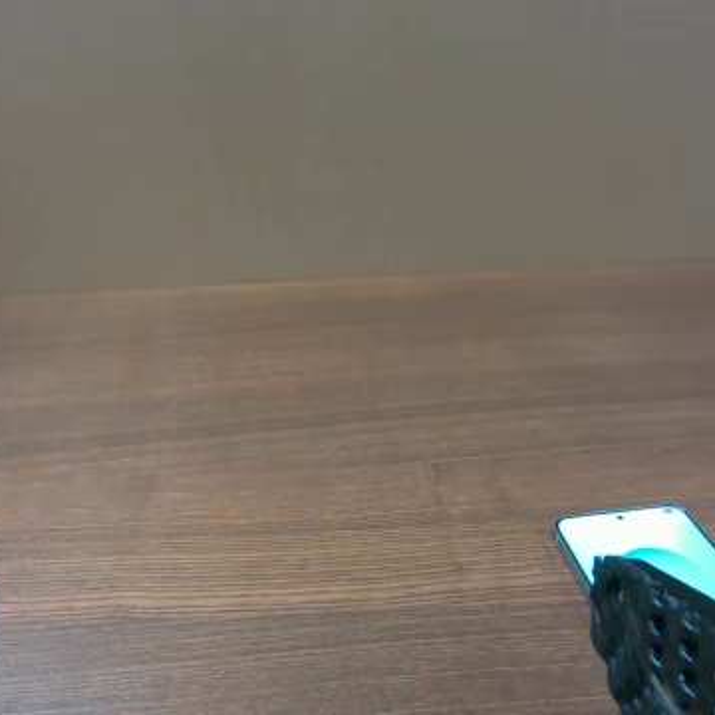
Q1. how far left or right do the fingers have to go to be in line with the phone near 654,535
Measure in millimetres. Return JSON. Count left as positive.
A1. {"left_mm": -173}

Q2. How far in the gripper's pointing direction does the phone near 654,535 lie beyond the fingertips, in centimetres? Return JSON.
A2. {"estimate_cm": 17.5}

